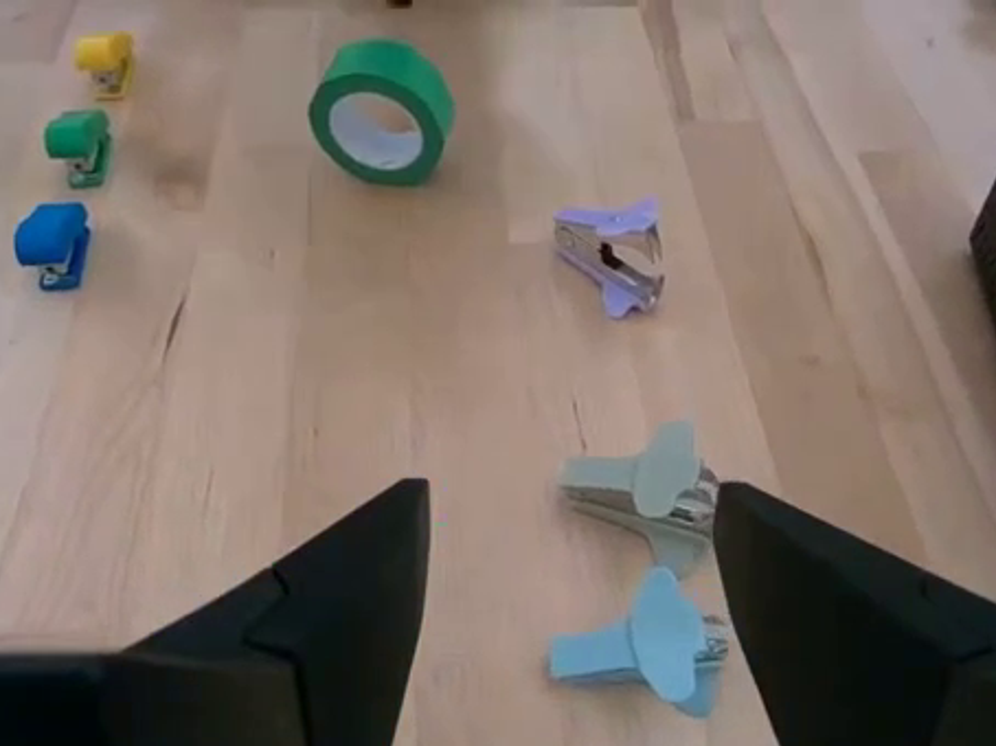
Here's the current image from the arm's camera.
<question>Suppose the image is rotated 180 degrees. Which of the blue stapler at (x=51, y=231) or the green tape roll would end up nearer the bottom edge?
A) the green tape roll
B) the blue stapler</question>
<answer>A)</answer>
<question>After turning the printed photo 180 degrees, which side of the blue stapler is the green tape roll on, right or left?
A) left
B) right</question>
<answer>A)</answer>
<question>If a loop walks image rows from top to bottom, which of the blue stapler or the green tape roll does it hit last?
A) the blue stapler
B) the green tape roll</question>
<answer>A)</answer>
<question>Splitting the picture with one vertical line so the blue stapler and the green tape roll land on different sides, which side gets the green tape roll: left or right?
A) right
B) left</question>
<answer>A)</answer>
